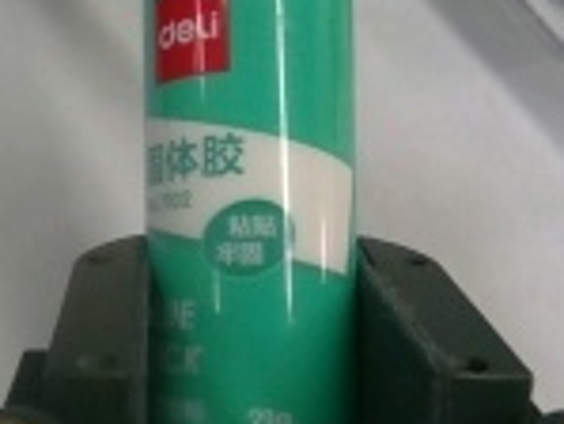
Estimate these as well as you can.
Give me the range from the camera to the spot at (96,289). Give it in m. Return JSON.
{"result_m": 0.078}
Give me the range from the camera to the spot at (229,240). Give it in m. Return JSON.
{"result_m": 0.077}
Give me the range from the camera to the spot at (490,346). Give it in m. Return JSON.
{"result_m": 0.073}
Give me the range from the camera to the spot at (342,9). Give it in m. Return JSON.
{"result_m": 0.084}
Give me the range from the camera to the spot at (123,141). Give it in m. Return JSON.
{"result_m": 0.177}
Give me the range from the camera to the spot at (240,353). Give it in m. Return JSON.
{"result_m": 0.076}
